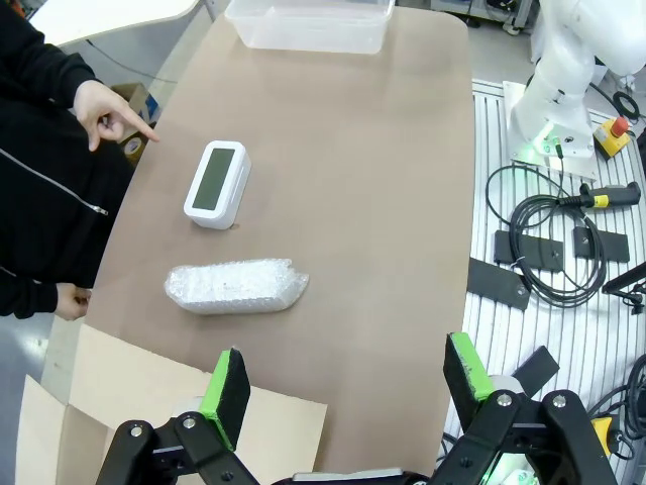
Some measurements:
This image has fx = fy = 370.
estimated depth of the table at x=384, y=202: 0.543 m
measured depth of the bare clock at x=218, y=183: 0.534 m
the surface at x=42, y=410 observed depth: 0.387 m
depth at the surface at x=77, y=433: 0.399 m
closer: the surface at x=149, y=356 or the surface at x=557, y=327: the surface at x=149, y=356
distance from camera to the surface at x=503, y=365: 0.575 m
